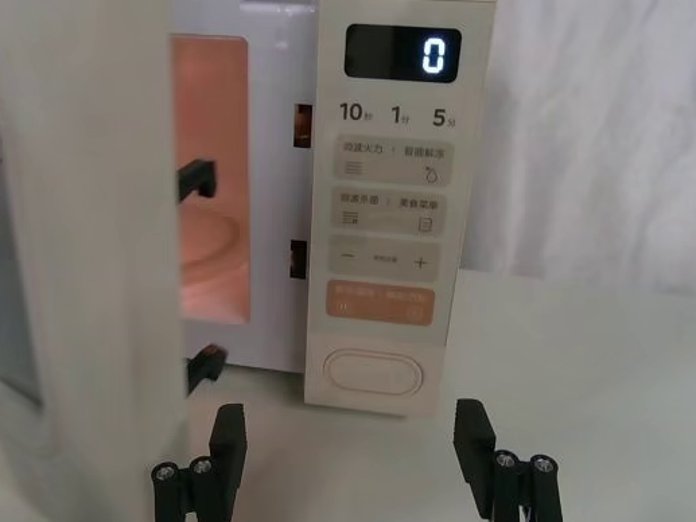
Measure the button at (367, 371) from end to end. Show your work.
Physical size ≈ 5.6 cm
Endpoints: (324, 366), (422, 378)
Size in pixels = √((422 − 324)² + (378 − 366)²) = 99 px
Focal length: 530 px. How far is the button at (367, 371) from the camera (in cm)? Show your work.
Distance = focal length × physical size / size in pixels = 530 × 5.6 / 99 = 30.0 cm
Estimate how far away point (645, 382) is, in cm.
38.0
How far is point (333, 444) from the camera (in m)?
0.310
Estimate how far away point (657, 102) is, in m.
0.528
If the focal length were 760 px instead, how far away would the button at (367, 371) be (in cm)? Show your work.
Distance = focal length × physical size / size in pixels = 760 × 5.6 / 99 = 43.0 cm
